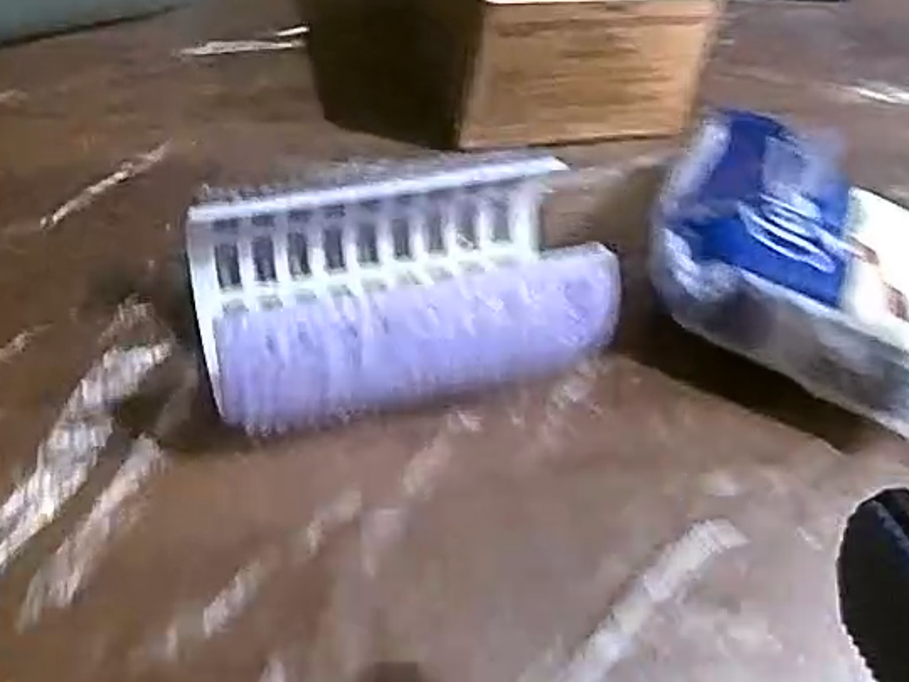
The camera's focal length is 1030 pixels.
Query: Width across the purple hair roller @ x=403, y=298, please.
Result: 42 mm.
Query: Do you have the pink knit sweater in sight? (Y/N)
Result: N.
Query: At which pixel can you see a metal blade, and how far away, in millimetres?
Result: Metal blade not visible.
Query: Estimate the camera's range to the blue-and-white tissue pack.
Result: 187 mm.
